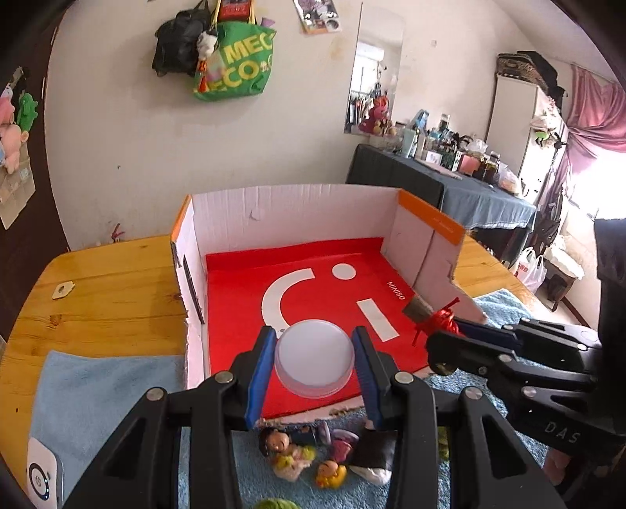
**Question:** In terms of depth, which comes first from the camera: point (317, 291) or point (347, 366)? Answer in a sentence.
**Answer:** Point (347, 366) is closer to the camera.

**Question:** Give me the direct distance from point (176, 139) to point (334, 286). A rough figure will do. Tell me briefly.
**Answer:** Approximately 1147 millimetres.

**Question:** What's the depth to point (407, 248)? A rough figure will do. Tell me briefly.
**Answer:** 316 millimetres, roughly.

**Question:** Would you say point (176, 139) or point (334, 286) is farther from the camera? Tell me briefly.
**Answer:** Probably point (176, 139).

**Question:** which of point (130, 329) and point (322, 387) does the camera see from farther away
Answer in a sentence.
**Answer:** Point (130, 329) is further away.

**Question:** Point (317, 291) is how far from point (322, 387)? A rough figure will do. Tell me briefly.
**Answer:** Approximately 189 millimetres.

